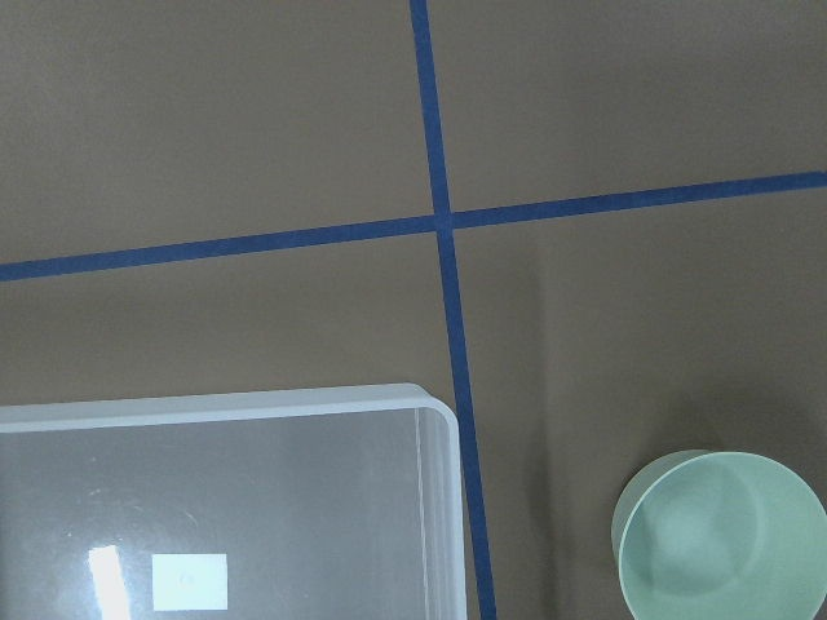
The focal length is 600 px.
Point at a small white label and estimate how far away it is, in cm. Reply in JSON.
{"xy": [188, 580], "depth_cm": 36.2}
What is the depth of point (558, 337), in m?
0.359
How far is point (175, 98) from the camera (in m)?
0.347
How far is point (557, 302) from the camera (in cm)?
35.8
